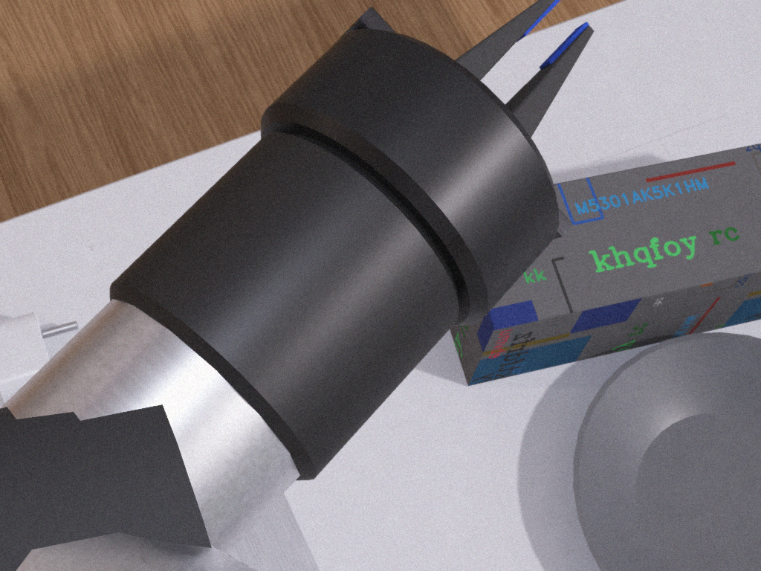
* **depth to the plug near [24, 350]:** 0.621 metres
* **the point at [294, 176] camera distance:** 0.330 metres
* **spatial distance the plug near [24, 350] to the point at [614, 479]:** 0.294 metres
* **further back: the point at [63, 380] or the point at [733, 465]:** The point at [733, 465]
* **the point at [56, 465] camera range:** 0.295 metres
